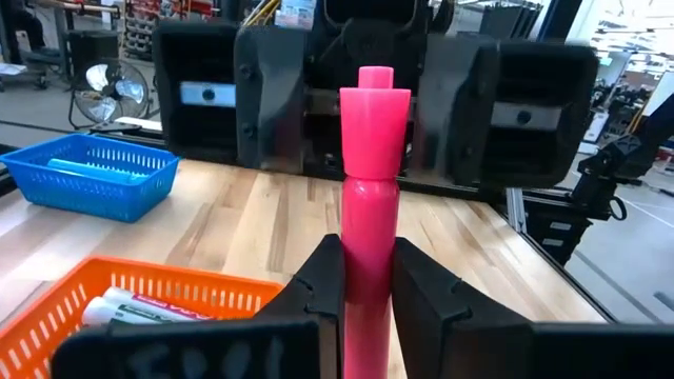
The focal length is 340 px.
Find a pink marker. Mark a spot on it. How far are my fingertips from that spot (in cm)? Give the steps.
Where the fingertips would meet: pixel (371, 252), depth ≈ 11.0 cm
Pink marker: pixel (375, 104), depth ≈ 8.4 cm
Forward = object depth - fingertip depth = 8.4 - 11.0 = -2.6 cm
Right of the fingertips ≈ -0.1 cm
Down from the fingertips ≈ -4.1 cm
Total distance = √(forward² + right² + down²) = √((-2.6)² + (-0.1)² + (-4.1)²) = 4.9 cm
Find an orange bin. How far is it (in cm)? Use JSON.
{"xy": [223, 296], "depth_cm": 26.3}
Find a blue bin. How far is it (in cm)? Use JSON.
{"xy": [99, 196], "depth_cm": 38.0}
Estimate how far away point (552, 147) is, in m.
0.143
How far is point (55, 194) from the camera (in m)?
0.381
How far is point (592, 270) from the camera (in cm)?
216.6
